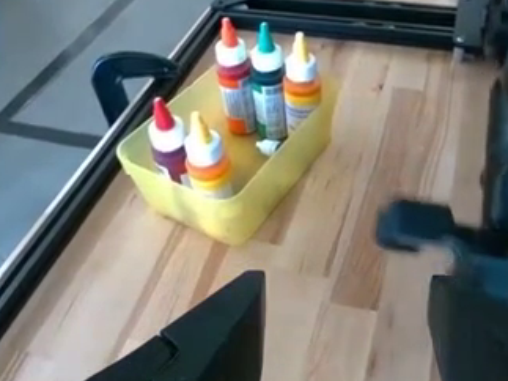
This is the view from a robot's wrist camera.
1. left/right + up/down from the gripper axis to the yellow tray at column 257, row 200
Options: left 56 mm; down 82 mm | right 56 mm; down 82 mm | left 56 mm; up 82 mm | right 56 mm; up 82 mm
left 56 mm; down 82 mm
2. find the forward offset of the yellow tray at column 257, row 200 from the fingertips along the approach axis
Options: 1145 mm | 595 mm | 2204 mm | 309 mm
309 mm
